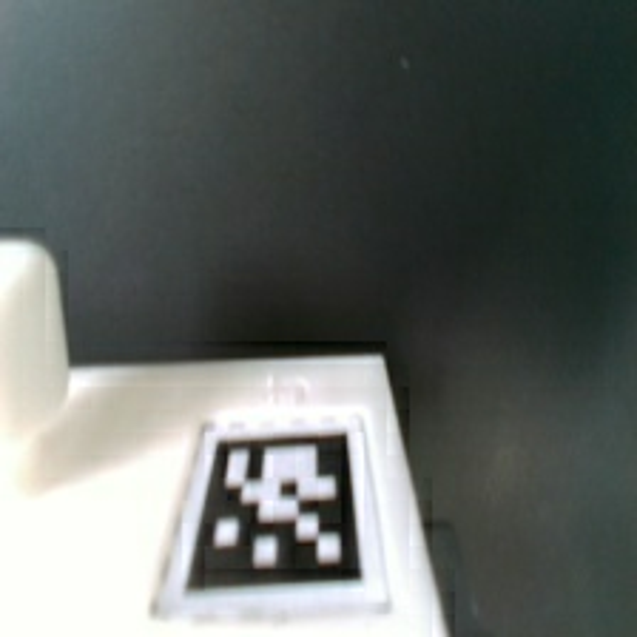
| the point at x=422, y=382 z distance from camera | 0.098 metres |
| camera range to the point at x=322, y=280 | 0.094 metres |
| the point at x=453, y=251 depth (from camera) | 0.093 metres |
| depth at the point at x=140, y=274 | 0.095 metres |
